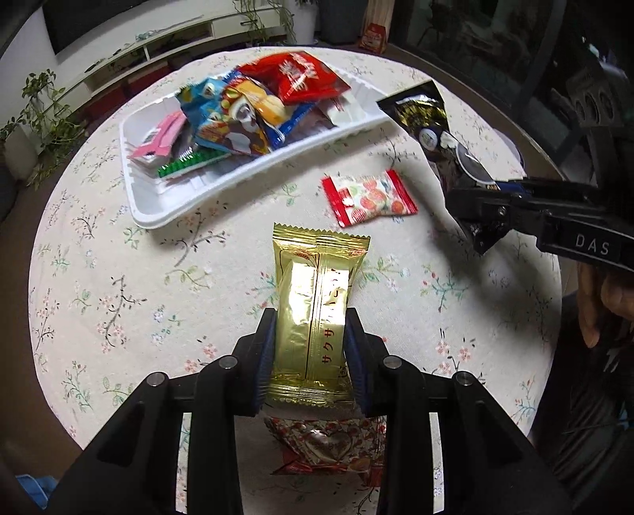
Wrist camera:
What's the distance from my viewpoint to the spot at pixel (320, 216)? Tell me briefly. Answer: Somewhere near 180 millimetres.
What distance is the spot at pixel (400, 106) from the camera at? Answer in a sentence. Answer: I'd say 150 millimetres.
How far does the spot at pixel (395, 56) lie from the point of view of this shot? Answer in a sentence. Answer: The spot at pixel (395, 56) sits about 1623 millimetres away.
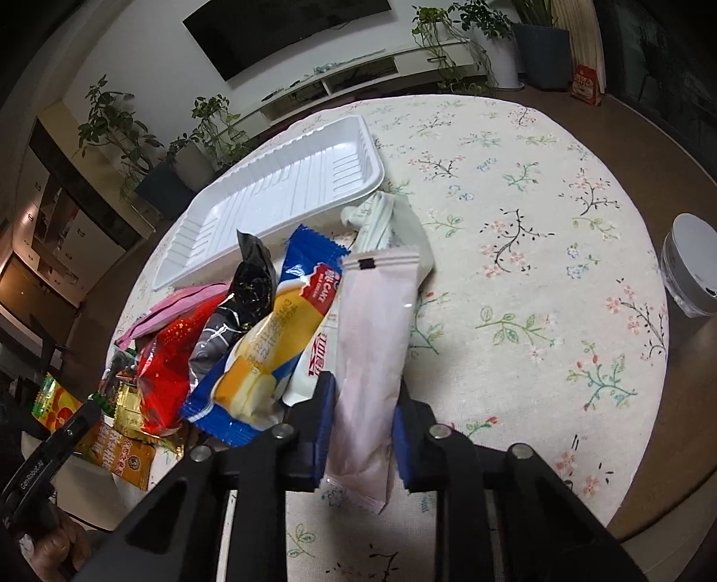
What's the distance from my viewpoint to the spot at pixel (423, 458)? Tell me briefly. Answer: Somewhere near 70 millimetres.
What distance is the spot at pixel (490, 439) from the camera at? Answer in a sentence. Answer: I'd say 99 millimetres.
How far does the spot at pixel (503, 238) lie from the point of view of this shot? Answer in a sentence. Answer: The spot at pixel (503, 238) sits about 148 millimetres away.
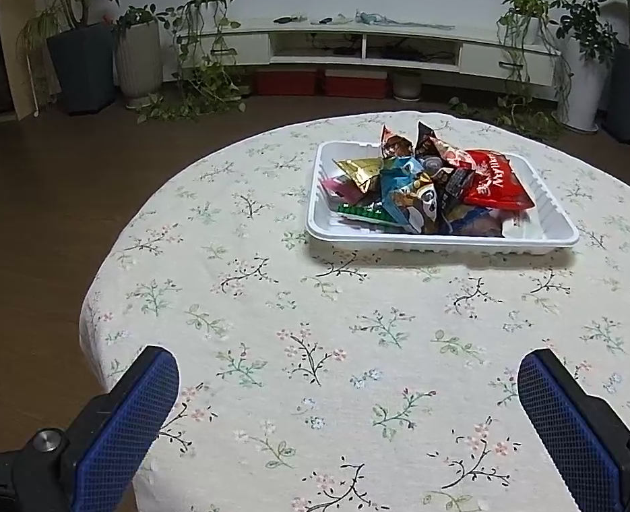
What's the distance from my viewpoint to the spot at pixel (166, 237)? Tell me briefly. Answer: Somewhere near 430 millimetres.
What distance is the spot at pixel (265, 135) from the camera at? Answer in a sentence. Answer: I'd say 639 millimetres.
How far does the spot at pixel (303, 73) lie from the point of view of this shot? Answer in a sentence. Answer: The spot at pixel (303, 73) sits about 2177 millimetres away.
